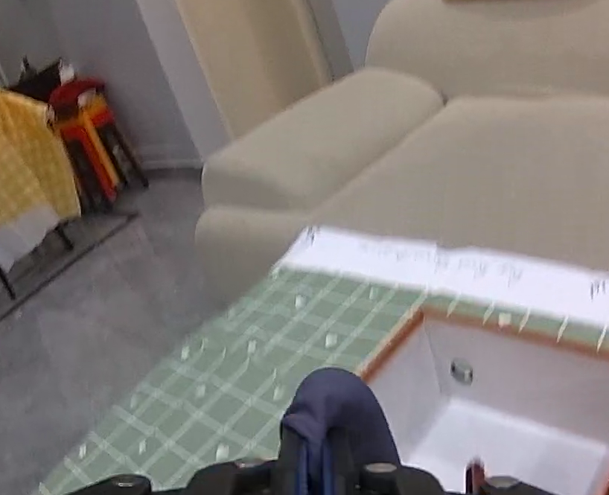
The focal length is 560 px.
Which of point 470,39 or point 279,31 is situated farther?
point 279,31

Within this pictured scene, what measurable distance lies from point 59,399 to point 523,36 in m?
1.568

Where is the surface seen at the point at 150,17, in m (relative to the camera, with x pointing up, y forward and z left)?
(1.030, 2.269, 0.678)

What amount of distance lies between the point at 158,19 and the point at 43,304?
1.323m

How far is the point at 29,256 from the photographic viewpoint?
8.352 feet

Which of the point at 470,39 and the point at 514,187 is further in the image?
the point at 470,39

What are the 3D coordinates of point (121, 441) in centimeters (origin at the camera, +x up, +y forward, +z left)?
(-22.5, 60.9, 21.8)

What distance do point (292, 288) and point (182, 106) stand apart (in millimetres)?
1882

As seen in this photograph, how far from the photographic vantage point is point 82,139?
2530 mm

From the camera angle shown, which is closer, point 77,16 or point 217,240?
point 217,240

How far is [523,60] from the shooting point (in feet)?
3.852

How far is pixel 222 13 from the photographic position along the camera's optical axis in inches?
100.94

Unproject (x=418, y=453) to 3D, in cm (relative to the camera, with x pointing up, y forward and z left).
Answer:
(-18.3, 46.9, -10.3)

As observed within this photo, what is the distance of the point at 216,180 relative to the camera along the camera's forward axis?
1164 mm

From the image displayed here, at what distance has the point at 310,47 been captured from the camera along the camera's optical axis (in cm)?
296.8

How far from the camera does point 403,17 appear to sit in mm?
1375

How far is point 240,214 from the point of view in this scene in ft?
3.643

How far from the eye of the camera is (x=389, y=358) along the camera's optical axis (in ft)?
1.458

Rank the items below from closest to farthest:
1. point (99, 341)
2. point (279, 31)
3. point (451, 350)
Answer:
point (451, 350)
point (99, 341)
point (279, 31)

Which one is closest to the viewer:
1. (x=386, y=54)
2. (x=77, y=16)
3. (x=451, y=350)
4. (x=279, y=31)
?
(x=451, y=350)

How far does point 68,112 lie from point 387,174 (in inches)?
80.60

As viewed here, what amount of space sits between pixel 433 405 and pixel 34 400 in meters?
1.431

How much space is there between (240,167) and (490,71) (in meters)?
0.639
